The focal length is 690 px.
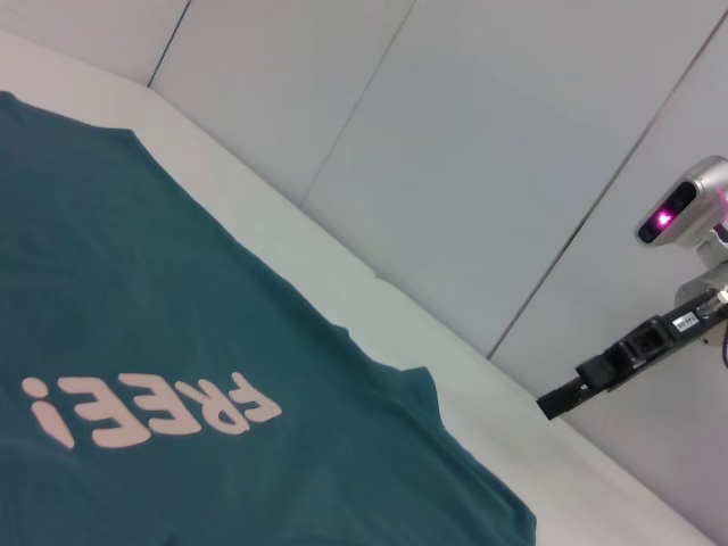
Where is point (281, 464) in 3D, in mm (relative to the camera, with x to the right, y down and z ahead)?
(-46, 114, 424)

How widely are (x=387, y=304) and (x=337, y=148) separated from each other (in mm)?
296

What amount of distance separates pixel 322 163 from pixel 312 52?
17.1 centimetres

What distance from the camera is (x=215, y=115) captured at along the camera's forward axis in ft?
3.819

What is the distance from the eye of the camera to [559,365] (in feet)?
2.900

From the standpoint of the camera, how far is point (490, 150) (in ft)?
3.070

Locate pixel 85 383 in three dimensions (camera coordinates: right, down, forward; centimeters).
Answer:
(-14.9, 5.9, 38.5)

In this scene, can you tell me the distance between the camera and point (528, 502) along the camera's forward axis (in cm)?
58.9

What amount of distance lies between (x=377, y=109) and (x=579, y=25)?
296 mm

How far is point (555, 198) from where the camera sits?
35.17 inches

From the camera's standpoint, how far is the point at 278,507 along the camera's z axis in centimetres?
38.6

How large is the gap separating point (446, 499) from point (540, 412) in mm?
376

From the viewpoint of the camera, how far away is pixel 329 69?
105.9cm

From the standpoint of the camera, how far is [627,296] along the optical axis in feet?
2.786

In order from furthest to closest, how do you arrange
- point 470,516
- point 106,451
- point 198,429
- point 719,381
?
point 719,381, point 470,516, point 198,429, point 106,451

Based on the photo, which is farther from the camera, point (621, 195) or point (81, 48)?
point (81, 48)

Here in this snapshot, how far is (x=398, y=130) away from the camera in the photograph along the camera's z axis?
1.004 m

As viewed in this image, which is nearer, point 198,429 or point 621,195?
point 198,429

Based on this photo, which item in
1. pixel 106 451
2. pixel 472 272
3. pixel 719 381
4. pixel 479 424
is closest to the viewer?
pixel 106 451

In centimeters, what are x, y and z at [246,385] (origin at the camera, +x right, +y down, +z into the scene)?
(-7.7, 7.5, 48.6)

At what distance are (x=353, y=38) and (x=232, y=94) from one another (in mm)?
234

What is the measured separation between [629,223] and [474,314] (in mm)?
226

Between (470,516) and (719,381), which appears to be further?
(719,381)
